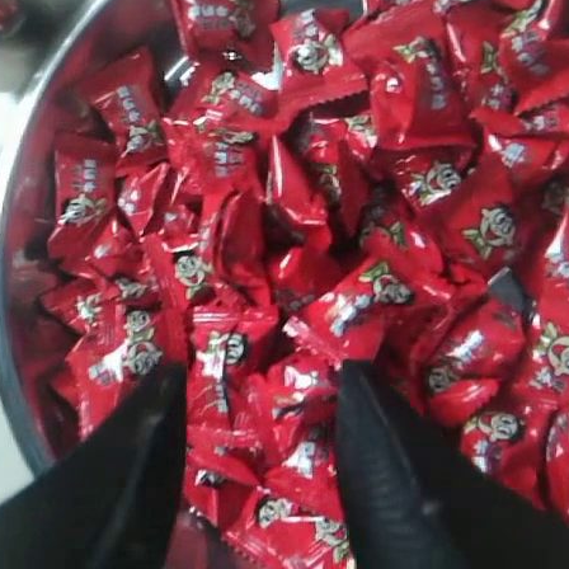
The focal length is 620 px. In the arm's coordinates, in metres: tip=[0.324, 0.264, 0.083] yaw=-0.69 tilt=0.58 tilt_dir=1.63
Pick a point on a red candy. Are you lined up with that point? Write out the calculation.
Red candy: pixel (219, 26)
Spot straight below the gripper: (362, 357)
Gap right in the image ≈ -0.052 m
Gap up in the image ≈ 0.110 m
Image right, in the arm's axes = (cos(yaw), sin(yaw)) = (cos(-0.69), sin(-0.69)) = (0.771, -0.637)
Image up, in the arm's axes = (-sin(yaw), cos(yaw)) = (0.637, 0.771)
Move = gap right * image right + gap up * image up = -0.052 * (0.771, -0.637) + 0.110 * (0.637, 0.771) = (0.030, 0.118) m
Goal = tip + move = (0.324, 0.264) + (0.030, 0.118) = (0.354, 0.382) m
Distance to move = sqrt(0.030^2 + 0.118^2) = 0.122 m
Lined up (within 0.02 m)? 0.122 >= 0.02, so no
